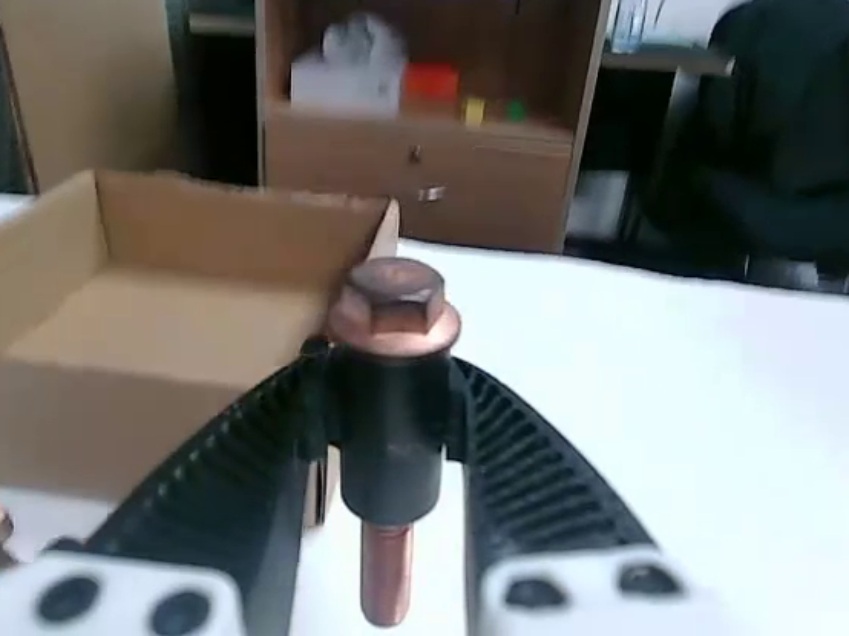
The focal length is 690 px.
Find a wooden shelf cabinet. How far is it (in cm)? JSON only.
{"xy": [434, 161], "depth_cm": 113.5}
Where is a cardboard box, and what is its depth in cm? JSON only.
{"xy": [5, 362], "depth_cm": 19.6}
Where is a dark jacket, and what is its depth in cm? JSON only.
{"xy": [808, 86], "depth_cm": 160.2}
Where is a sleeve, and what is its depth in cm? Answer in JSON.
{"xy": [388, 431], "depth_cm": 11.6}
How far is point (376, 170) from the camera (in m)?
1.15
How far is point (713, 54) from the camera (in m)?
1.46
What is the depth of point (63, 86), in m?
1.18
